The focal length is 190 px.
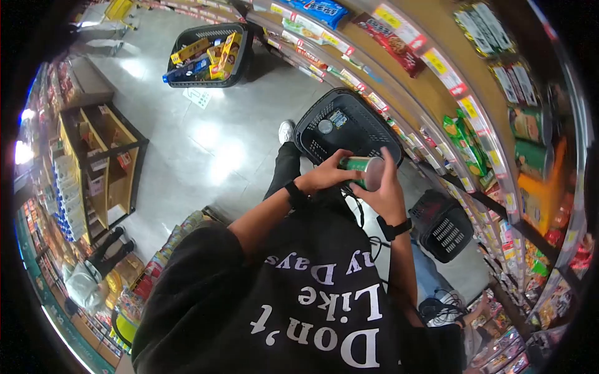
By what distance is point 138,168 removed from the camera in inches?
55.12

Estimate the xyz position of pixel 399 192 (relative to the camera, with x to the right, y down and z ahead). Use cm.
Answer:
(21.4, 0.5, 40.9)

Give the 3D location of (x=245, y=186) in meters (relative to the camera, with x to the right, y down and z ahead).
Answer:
(-0.473, -0.031, 1.422)

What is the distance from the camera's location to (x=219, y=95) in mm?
1186

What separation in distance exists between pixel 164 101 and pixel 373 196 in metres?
1.91

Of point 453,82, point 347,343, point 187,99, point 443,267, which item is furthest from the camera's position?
point 443,267

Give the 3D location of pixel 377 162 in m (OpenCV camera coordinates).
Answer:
(0.170, -0.068, 0.441)

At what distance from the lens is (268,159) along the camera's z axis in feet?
4.44

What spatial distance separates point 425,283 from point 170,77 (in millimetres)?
2057

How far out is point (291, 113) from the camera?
1.27 meters

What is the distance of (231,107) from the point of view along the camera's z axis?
1.23m

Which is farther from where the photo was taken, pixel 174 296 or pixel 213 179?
pixel 213 179

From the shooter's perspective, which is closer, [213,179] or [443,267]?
[213,179]

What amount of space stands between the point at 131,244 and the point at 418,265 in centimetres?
335.0

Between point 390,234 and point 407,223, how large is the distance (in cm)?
4.9

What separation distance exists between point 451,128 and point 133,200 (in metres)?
2.63

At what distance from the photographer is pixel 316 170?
42.6cm

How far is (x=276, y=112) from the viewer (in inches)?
49.31

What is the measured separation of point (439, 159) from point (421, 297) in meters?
0.90

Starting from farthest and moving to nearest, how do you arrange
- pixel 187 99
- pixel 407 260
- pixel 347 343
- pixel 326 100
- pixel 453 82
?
pixel 187 99 > pixel 326 100 > pixel 407 260 > pixel 453 82 > pixel 347 343

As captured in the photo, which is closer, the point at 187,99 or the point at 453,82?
the point at 453,82

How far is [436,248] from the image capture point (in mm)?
1270

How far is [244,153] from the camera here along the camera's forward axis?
4.491ft
